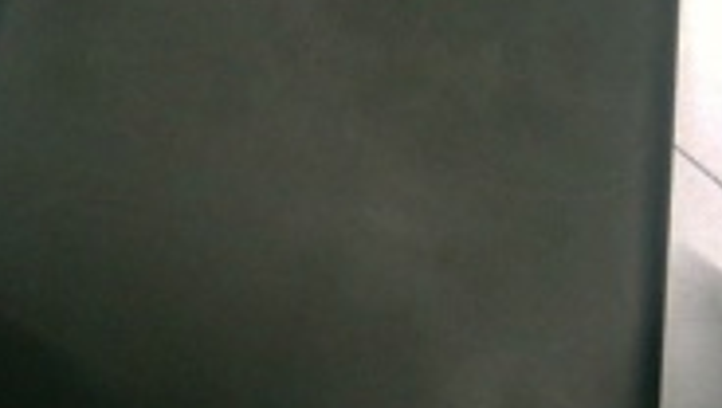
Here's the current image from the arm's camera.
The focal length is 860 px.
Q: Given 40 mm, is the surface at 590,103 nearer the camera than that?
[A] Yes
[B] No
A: [B] No
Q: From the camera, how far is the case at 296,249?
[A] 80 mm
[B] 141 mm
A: [A] 80 mm
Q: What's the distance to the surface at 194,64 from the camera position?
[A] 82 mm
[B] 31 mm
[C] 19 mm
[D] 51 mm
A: [A] 82 mm
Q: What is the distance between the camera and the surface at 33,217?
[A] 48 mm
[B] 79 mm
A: [B] 79 mm
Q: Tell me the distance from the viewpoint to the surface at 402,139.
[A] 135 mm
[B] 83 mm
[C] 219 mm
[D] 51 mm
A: [B] 83 mm
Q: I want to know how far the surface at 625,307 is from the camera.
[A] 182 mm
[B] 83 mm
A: [B] 83 mm
